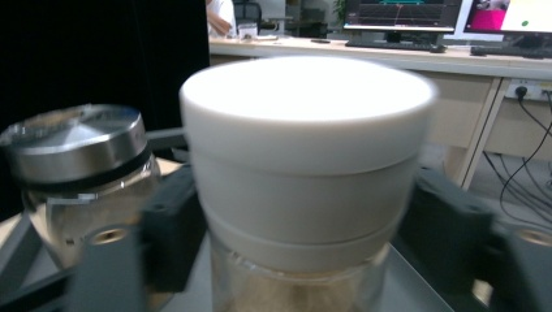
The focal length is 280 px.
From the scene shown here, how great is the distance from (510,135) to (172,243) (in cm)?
170.4

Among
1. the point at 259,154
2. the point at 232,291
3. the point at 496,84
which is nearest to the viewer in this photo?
the point at 259,154

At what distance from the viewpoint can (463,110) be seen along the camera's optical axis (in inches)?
52.83

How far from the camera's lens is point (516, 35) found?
1.418 meters

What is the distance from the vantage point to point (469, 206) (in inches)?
2.89

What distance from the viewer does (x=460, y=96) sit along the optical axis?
1320 mm

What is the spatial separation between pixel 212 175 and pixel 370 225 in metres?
0.038

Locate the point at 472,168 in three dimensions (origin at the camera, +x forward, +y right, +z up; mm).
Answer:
(1437, 1004, -63)

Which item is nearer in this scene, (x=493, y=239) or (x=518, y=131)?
(x=493, y=239)

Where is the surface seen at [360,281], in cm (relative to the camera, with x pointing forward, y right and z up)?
(7.4, 2.2, -3.3)

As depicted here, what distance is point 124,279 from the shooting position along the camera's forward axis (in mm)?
55

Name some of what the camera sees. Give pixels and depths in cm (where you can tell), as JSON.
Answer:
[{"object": "metal-lidded jar", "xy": [77, 150]}, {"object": "white-lidded jar", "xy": [306, 130], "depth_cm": 5.1}]

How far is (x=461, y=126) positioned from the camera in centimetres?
137.9

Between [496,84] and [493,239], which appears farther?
[496,84]

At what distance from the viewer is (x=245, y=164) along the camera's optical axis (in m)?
0.057

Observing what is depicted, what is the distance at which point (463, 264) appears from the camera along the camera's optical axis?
0.074 meters

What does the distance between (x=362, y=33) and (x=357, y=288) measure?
1912 millimetres

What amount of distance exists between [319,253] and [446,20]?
1877 millimetres
